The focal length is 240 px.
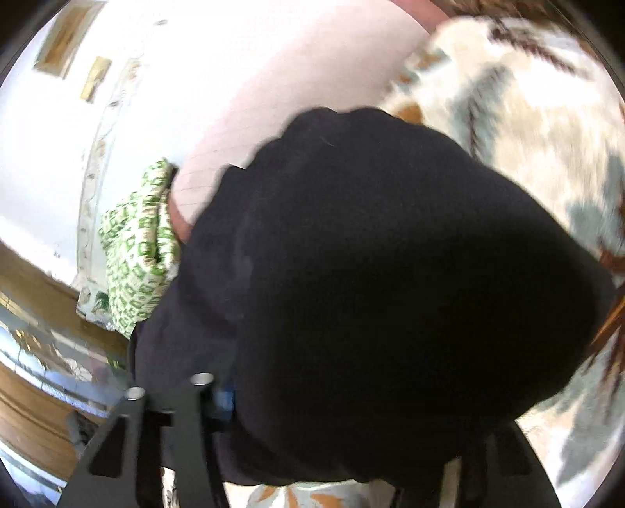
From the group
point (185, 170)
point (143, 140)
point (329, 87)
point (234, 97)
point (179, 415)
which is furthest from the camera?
point (143, 140)

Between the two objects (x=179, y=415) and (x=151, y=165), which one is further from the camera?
(x=151, y=165)

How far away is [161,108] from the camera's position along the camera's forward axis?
1.634 ft

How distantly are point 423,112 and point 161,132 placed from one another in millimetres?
725

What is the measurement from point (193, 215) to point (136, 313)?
36.2cm

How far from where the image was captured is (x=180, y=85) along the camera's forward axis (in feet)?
1.52

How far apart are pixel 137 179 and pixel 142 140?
146 mm

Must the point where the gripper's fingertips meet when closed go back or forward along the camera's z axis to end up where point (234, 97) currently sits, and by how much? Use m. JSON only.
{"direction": "forward", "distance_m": 0.242}

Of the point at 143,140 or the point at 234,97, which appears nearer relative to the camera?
the point at 234,97

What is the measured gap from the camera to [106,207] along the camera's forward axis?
0.67m

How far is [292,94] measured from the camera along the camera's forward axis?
1.088 feet

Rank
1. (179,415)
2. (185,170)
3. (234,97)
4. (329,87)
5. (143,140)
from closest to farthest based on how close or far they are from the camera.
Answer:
(179,415), (329,87), (234,97), (185,170), (143,140)

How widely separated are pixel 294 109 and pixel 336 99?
74 millimetres

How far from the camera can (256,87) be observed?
34.4cm

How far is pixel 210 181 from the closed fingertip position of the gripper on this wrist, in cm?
42.5

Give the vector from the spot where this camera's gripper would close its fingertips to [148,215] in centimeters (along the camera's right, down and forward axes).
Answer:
(-40.1, -17.1, 36.6)

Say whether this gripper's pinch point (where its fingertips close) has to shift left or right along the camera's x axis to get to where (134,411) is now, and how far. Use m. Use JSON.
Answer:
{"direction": "left", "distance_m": 0.061}

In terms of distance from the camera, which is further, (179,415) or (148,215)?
(148,215)

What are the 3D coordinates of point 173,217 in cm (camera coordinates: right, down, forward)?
(-33.3, -12.8, 51.7)

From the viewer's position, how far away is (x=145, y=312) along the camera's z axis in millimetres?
573

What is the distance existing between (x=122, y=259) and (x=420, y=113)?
2.179 feet

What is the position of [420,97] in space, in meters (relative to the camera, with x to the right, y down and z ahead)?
(0.135, -0.207, 0.212)

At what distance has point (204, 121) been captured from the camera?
22.22 inches

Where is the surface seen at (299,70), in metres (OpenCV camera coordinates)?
(-0.017, -0.342, 0.309)

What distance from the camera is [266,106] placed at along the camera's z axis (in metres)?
0.35

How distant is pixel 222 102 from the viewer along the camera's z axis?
0.43 metres

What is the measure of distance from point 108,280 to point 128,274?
13.62 inches
